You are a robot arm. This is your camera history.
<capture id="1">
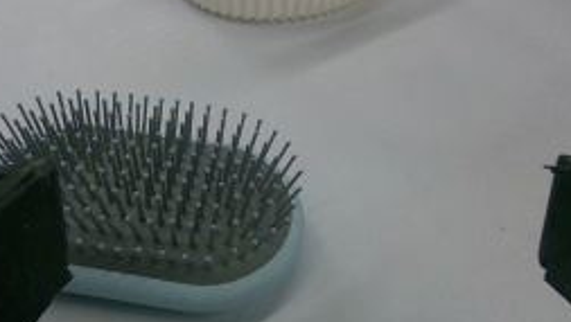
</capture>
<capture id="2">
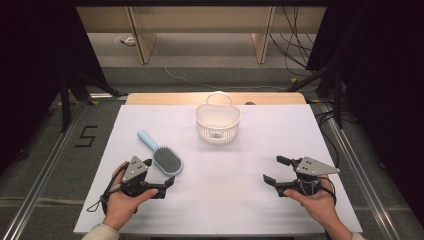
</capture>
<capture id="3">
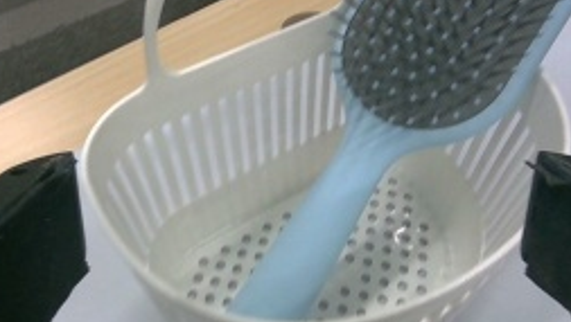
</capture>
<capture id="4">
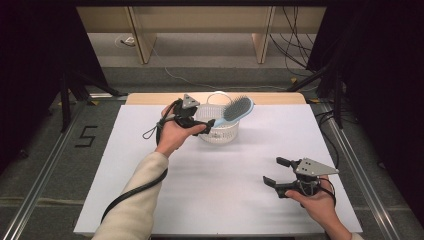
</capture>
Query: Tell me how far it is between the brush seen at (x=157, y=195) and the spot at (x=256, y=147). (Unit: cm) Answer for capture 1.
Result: ~6.5 cm
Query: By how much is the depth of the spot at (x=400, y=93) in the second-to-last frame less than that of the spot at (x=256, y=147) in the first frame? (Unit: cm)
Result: 4.7 cm
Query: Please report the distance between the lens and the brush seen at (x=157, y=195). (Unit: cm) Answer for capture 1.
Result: ~17.2 cm
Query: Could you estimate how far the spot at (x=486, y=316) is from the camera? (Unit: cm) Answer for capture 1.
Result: ~18.1 cm
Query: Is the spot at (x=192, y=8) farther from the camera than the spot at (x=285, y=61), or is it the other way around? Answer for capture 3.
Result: the spot at (x=192, y=8)
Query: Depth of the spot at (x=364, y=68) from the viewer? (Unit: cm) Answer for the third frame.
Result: ~18.6 cm
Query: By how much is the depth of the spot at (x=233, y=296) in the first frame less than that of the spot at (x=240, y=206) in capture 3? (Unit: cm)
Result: 8.4 cm
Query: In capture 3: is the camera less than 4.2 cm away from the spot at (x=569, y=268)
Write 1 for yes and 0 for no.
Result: 0
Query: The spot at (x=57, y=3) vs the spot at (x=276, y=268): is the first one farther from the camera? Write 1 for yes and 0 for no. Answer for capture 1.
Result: 1
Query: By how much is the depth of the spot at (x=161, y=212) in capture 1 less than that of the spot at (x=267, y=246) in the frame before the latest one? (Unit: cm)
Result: 7.7 cm
